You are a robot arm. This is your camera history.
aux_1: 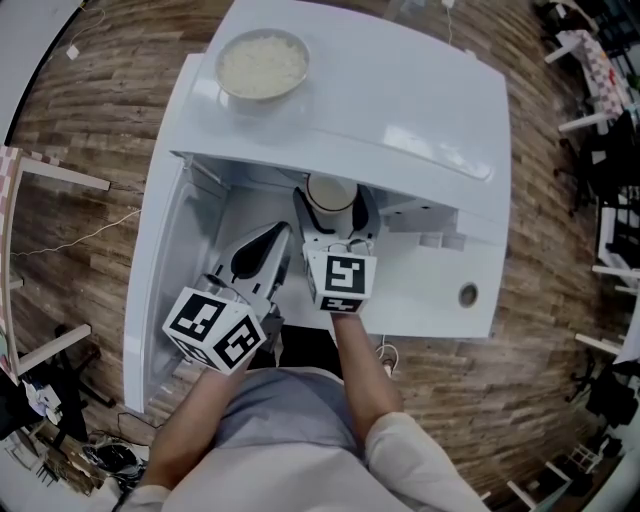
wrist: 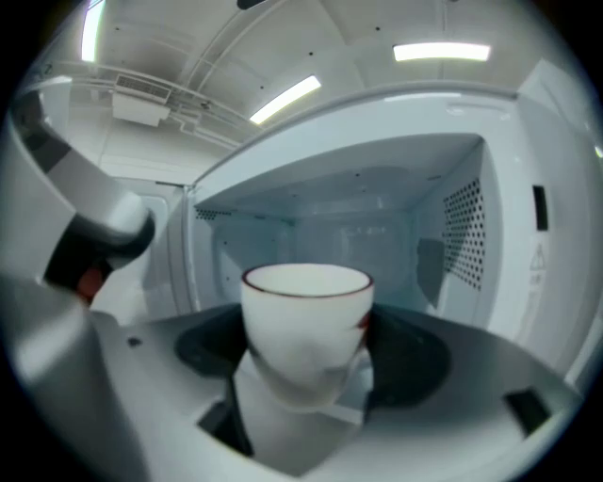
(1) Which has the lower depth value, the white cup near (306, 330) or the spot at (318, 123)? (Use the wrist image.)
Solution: the white cup near (306, 330)
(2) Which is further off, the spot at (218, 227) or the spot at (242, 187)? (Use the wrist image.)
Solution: the spot at (218, 227)
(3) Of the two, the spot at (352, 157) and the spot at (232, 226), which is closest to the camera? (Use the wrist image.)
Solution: the spot at (352, 157)
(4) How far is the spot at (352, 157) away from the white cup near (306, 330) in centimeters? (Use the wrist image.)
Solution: ~9.2 cm
